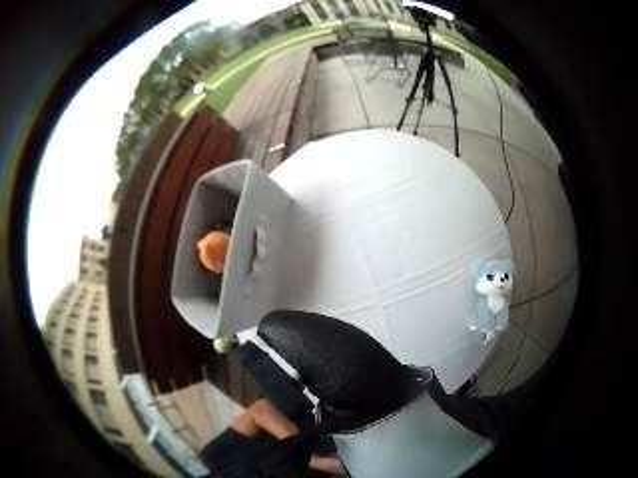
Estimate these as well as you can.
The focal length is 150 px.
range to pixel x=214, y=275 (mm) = 443
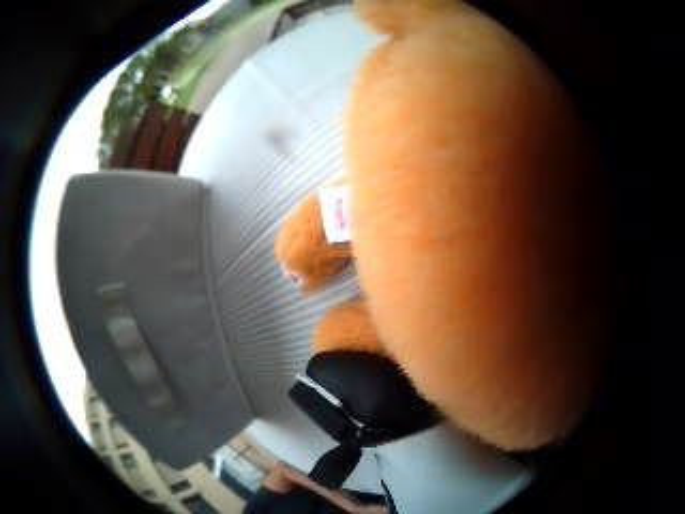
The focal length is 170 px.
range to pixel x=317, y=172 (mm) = 96
